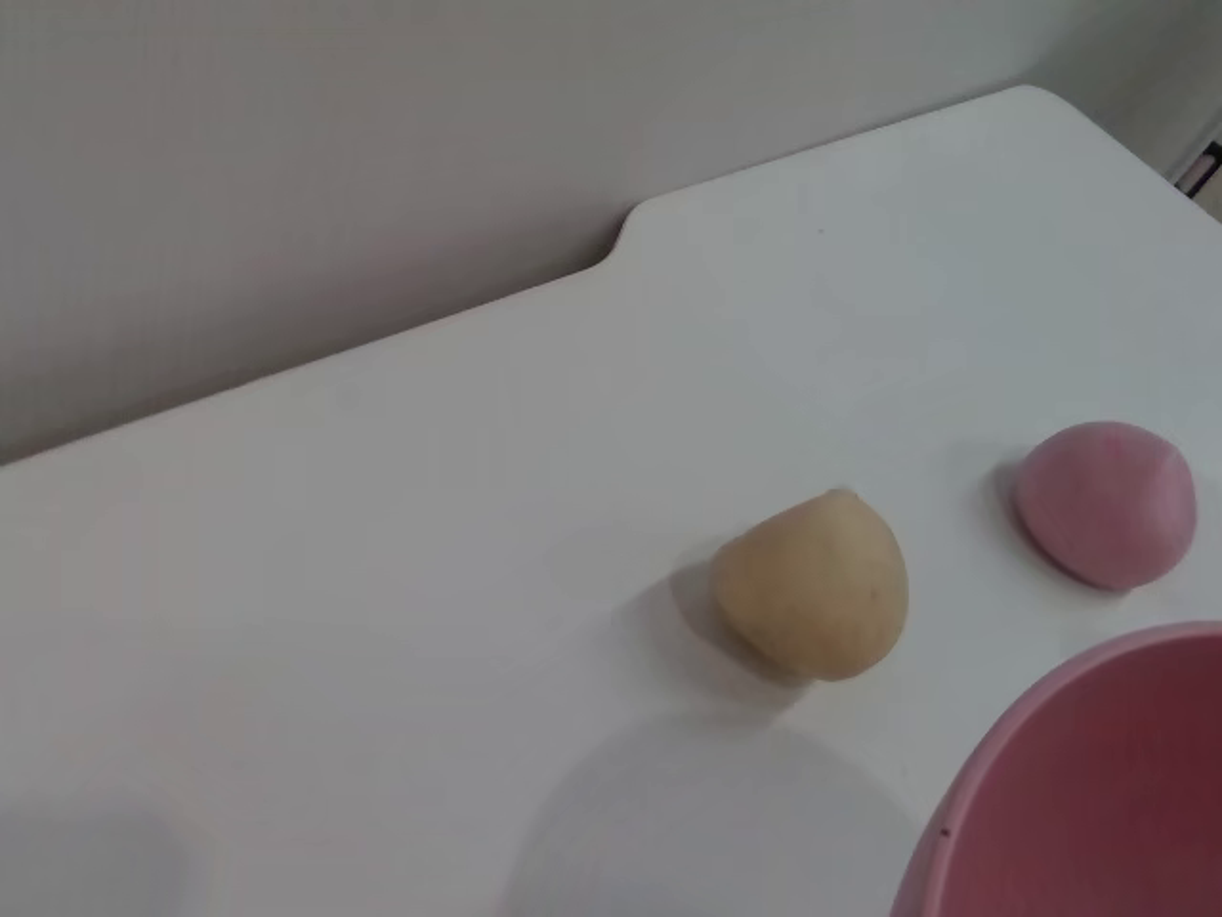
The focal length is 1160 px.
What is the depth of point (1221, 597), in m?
0.461
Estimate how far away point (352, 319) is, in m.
0.414
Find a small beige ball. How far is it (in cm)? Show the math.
Location: (812, 583)
Opposite edges: (771, 516), (852, 677)
Apparent size = sqrt((852 - 771)**2 + (677 - 516)**2) = 180 px
Actual size ~ 5.1 cm
Depth = focal length * actual size / apparent size = 1160 * 5.1 / 180 = 32.9 cm
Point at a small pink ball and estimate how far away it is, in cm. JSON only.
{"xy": [1106, 501], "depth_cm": 41.8}
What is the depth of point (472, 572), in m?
0.344
